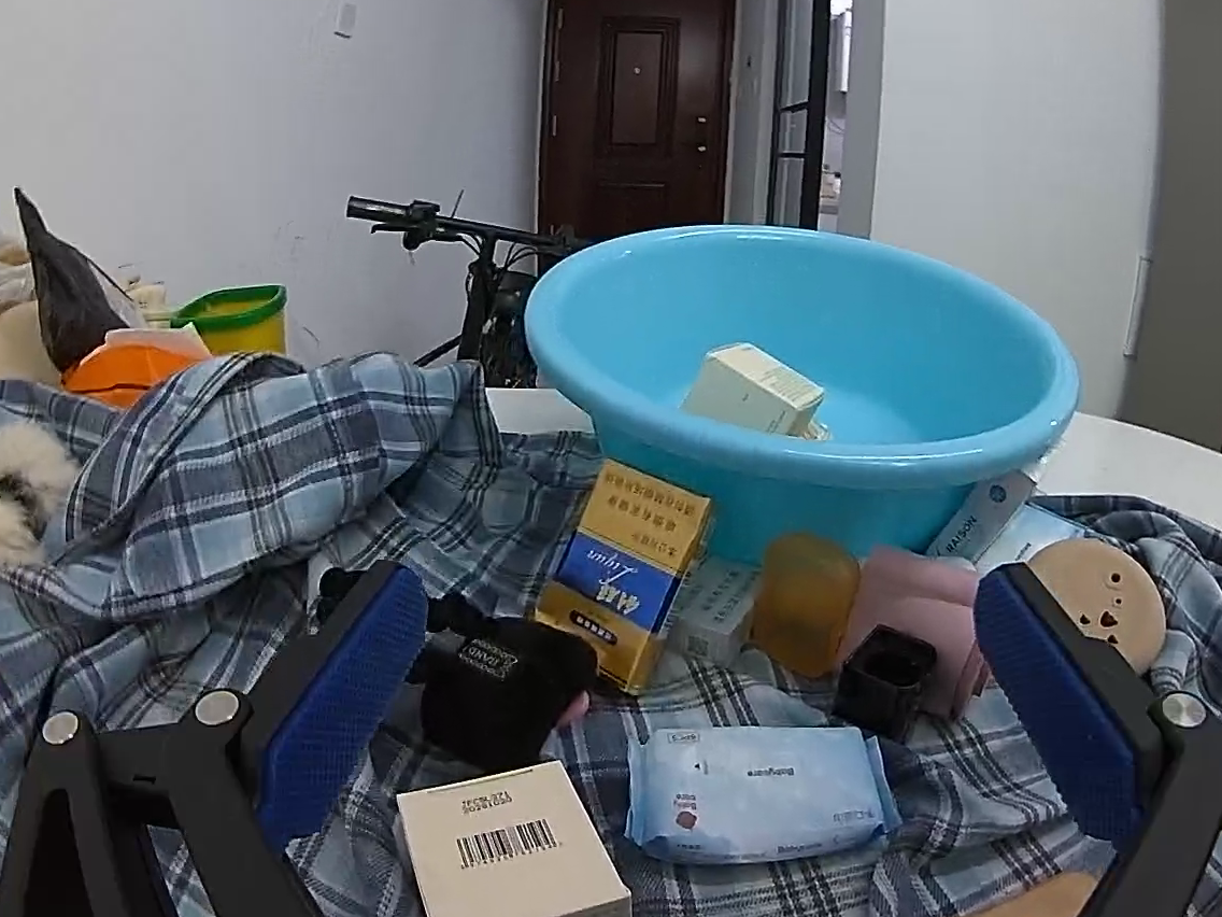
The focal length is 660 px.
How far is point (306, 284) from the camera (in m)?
1.148
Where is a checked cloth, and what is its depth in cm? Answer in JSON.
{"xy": [198, 510], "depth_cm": 19.3}
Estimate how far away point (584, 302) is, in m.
0.383
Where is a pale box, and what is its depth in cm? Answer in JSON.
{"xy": [752, 392], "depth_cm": 32.9}
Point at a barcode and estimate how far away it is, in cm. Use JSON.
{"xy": [508, 843], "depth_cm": 13.4}
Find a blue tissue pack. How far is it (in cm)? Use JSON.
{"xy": [757, 795], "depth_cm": 17.5}
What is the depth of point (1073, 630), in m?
0.083
